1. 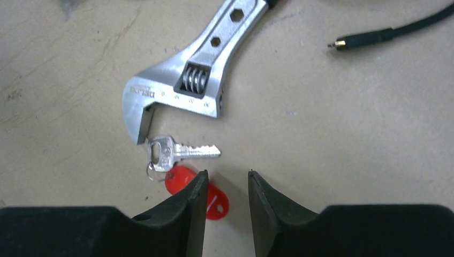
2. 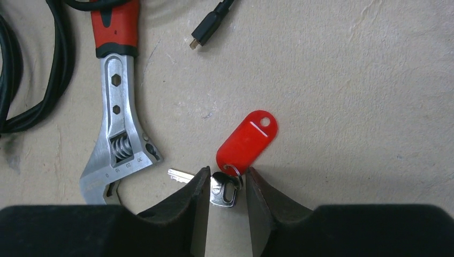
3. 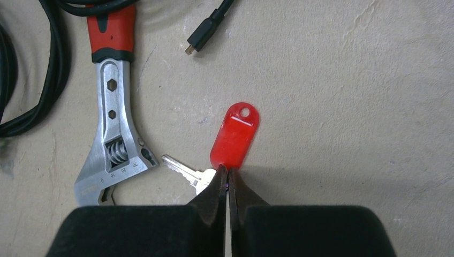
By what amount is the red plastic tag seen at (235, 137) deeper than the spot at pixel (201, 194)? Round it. 5 centimeters
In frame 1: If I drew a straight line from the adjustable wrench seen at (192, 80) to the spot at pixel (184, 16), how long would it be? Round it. 5 centimeters
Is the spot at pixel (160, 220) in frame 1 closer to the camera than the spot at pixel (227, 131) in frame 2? yes
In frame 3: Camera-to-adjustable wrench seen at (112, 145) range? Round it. 16 centimeters
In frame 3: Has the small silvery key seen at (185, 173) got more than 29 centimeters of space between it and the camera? no
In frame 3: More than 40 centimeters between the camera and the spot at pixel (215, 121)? no
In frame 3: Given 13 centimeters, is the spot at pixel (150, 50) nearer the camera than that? no
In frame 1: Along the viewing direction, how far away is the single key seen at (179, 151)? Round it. 16 centimeters
